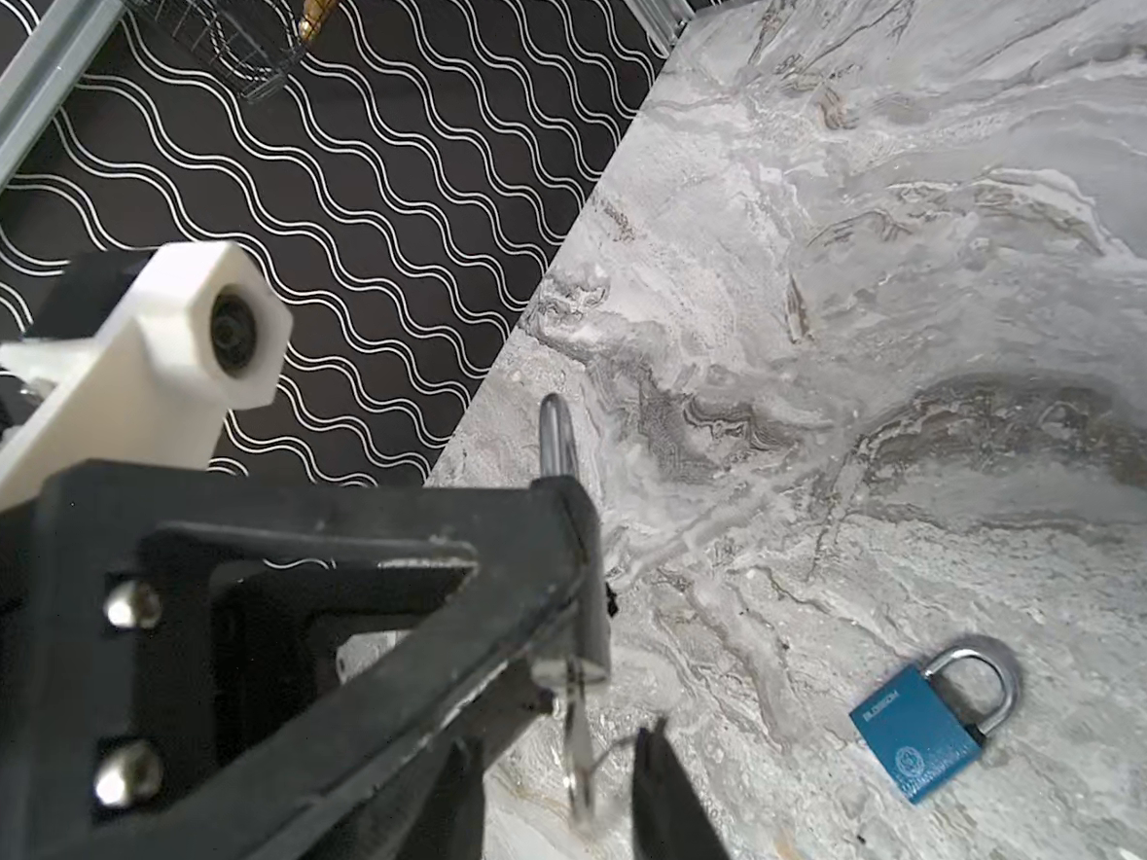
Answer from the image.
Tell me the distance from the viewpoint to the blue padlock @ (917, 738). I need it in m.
That's 0.260 m.
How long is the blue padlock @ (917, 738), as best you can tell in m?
Maybe 0.065 m.
